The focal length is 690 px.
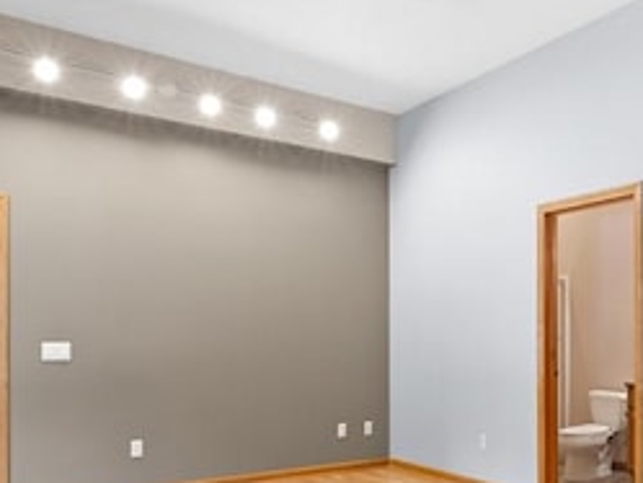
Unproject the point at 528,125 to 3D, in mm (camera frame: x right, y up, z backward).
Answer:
(1416, 785, -4687)

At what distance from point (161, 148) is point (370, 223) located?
1726mm

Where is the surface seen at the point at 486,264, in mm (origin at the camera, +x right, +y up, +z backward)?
(1219, -165, -4983)

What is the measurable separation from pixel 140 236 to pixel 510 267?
2.60 meters

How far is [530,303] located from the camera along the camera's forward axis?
451 centimetres

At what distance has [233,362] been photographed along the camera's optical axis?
5.52 m

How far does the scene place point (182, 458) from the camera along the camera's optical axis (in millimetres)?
5244

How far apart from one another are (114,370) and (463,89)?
3.23 meters

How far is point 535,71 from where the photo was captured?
4675 millimetres

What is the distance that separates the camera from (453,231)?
539 centimetres

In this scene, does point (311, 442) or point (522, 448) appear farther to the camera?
point (311, 442)

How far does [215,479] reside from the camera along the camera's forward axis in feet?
17.4

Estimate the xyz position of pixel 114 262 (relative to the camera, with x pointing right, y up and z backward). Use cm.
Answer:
(-134, -19, -526)

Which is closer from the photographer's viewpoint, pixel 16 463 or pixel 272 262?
pixel 16 463

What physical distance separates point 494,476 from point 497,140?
94.9 inches

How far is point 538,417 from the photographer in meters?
4.31

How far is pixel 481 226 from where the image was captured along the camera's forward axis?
5.06 meters

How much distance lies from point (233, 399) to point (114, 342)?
3.03ft

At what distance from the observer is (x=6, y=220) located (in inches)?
197

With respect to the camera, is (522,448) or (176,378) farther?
(176,378)

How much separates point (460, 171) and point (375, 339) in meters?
1.67
